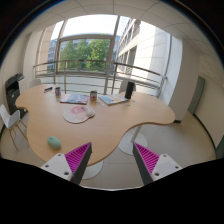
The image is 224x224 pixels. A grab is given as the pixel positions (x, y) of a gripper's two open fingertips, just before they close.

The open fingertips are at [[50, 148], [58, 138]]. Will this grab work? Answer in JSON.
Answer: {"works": true}

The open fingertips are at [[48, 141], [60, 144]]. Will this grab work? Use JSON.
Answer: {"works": false, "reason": "too_narrow"}

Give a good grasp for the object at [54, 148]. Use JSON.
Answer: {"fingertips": [[49, 147], [58, 138]]}

